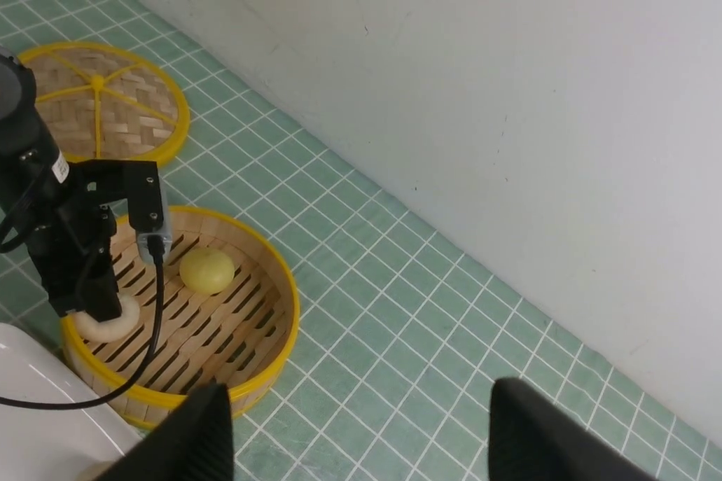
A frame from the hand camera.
To pick up the yellow bun at (206, 265), how wide is it across?
=> 5.5 cm
How far into the scene is the basket at (228, 330), counting from the camera?
=> 64.9 cm
Along the viewing direction, how far away is the off-white bun at (98, 331)?
=> 56.9 cm
